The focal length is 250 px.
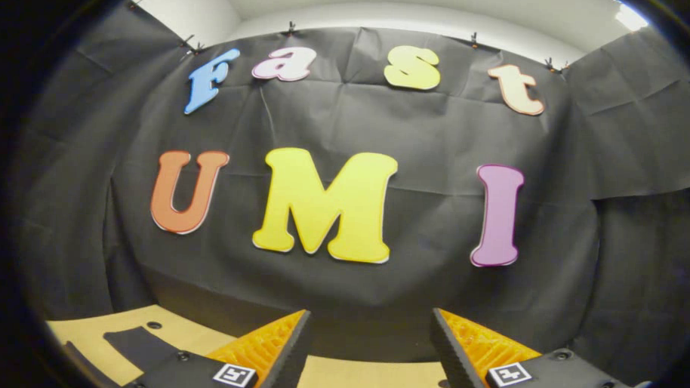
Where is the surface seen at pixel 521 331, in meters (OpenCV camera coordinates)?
(0.679, 0.599, 0.616)

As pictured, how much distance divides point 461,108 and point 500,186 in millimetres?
399

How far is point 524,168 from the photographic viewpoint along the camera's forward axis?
0.767 meters

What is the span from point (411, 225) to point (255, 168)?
571 mm

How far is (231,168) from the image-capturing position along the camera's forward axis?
82.1 cm

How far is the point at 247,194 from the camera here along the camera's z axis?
0.782 metres

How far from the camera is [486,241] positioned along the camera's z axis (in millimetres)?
704

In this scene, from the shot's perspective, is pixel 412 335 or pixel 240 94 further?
pixel 240 94

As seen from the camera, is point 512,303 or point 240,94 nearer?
point 512,303

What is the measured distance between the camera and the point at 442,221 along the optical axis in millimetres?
736

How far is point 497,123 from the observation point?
838 mm

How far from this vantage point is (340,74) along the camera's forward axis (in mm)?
914

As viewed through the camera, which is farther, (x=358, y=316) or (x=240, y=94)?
(x=240, y=94)

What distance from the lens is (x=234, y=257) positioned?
715mm

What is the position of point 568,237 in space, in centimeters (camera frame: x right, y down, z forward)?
(94.3, 18.5, 68.9)

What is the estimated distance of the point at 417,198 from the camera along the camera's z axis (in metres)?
0.761

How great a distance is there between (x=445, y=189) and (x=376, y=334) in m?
0.598

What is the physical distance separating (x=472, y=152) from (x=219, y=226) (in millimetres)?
959

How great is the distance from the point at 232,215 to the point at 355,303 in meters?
0.518

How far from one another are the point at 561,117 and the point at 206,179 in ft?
5.542

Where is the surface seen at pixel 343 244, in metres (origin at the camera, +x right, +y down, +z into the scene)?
(-0.005, 0.169, 0.710)
